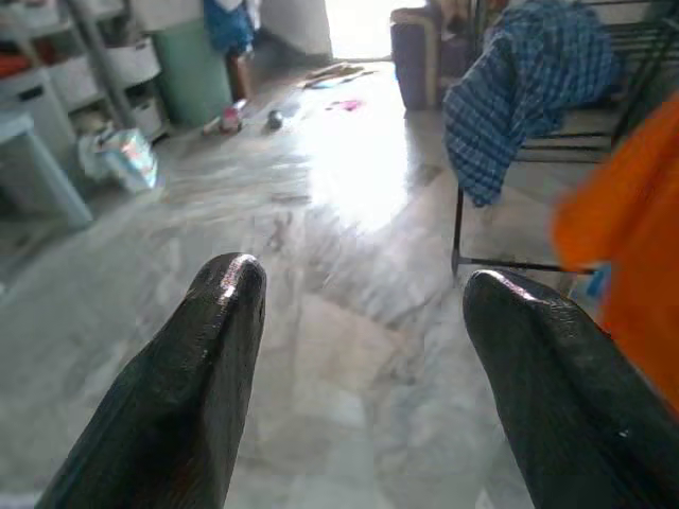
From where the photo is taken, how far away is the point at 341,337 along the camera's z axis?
1.087m

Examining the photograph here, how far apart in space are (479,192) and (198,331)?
0.633 m

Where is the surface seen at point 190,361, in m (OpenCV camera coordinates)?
(-0.022, 0.016, 0.062)

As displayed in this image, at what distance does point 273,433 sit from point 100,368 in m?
0.500

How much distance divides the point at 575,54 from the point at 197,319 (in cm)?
62.1

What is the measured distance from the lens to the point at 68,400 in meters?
1.006

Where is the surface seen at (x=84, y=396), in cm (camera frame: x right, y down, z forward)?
(-61.3, 34.3, 101.0)

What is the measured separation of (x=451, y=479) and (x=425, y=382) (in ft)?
0.684

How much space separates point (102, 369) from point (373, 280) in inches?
29.11

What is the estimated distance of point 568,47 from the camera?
53.3 cm

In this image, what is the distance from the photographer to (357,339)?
3.532 feet

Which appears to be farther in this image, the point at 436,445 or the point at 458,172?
the point at 436,445

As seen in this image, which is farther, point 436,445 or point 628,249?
point 436,445

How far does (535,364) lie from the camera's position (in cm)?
7.0

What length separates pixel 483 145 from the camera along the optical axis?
0.597 meters

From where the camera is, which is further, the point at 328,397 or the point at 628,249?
the point at 328,397

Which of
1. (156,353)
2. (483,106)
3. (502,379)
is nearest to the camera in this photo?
(156,353)

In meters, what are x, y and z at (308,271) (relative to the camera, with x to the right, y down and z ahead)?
(-0.109, 0.064, 1.293)

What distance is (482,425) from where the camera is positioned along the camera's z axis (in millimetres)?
879

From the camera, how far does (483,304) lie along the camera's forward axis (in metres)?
0.095

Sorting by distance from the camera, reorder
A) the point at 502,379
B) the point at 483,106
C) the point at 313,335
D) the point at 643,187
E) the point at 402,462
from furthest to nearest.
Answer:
the point at 313,335
the point at 402,462
the point at 483,106
the point at 643,187
the point at 502,379

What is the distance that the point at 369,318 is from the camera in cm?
112.8
